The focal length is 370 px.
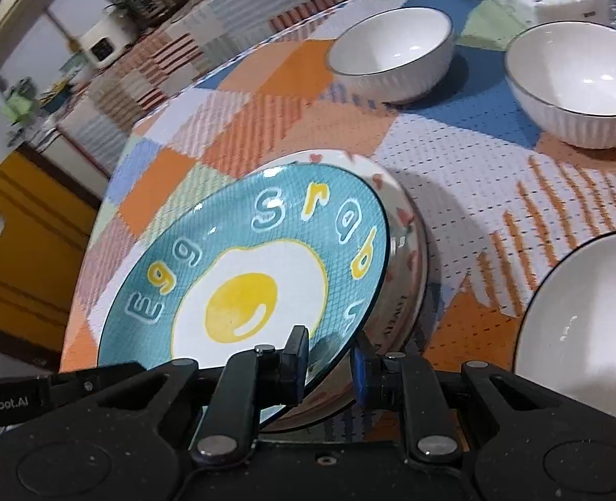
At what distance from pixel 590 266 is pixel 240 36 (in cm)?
135.5

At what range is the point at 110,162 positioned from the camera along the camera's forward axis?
1592mm

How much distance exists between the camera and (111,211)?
0.519 metres

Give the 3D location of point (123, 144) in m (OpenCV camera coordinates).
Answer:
(-0.845, -0.480, 1.516)

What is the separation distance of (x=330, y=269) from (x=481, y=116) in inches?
7.70

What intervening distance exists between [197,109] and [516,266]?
0.510 meters

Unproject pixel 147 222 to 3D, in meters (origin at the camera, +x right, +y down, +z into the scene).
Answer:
(-0.200, -0.035, 0.439)

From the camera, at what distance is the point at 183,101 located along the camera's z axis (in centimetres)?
59.8

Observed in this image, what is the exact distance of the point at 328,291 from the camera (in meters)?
0.173

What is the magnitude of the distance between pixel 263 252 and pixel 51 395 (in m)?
0.141

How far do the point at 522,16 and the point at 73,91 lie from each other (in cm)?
194.8

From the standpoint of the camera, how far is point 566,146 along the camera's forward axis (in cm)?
21.6

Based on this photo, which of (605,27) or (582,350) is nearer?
(582,350)

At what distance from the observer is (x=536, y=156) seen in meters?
0.226

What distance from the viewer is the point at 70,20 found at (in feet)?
4.359

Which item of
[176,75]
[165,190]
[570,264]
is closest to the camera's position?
[570,264]

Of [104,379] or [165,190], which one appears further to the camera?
[165,190]

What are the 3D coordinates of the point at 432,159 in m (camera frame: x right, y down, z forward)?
(0.095, -0.070, 0.271)

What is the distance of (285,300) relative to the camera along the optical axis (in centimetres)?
18.9

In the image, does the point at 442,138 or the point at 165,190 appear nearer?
the point at 442,138

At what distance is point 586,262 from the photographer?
13.3 cm

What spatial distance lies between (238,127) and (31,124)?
7.139 feet

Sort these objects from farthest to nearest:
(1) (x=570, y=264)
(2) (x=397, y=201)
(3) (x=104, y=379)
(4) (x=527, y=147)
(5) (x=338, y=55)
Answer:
1. (5) (x=338, y=55)
2. (4) (x=527, y=147)
3. (2) (x=397, y=201)
4. (3) (x=104, y=379)
5. (1) (x=570, y=264)
